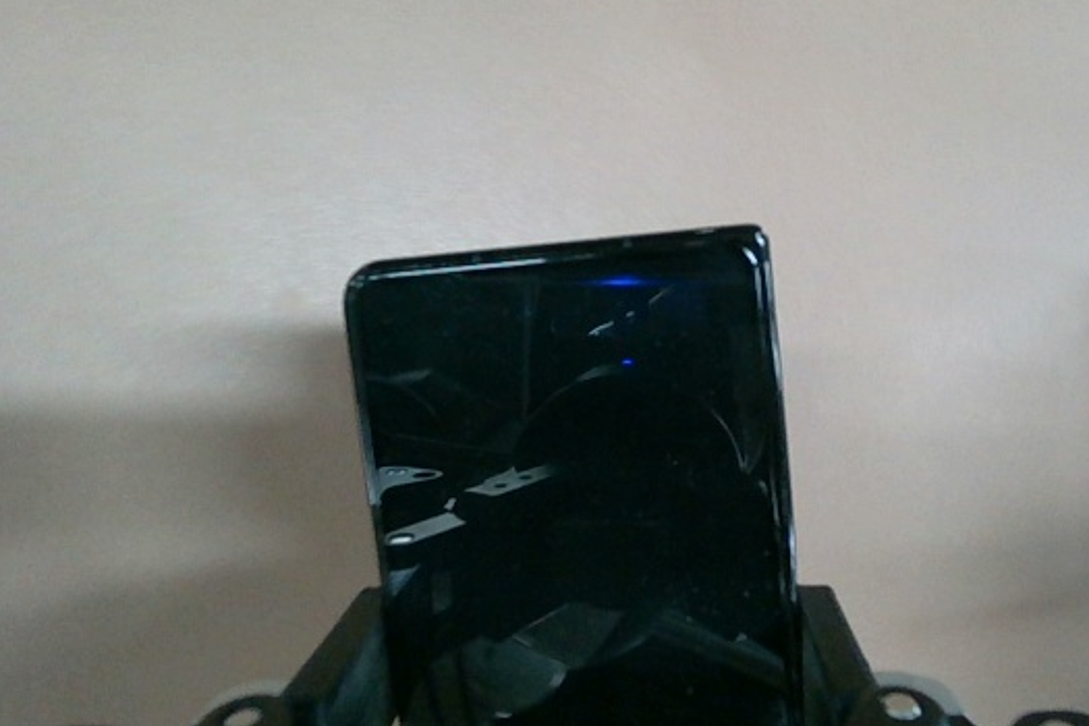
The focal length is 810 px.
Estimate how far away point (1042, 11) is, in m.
0.363
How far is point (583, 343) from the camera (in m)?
0.132
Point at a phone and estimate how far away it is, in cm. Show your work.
Location: (573, 399)
Endpoints: (377, 546), (791, 508)
Apparent size = √((791 - 377)² + (546 - 508)²) = 416 px
True size ≈ 7.0 cm
Distance from the camera = focal length · true size / apparent size = 810 · 7.0 / 416 = 13.6 cm
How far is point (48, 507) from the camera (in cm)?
19.4
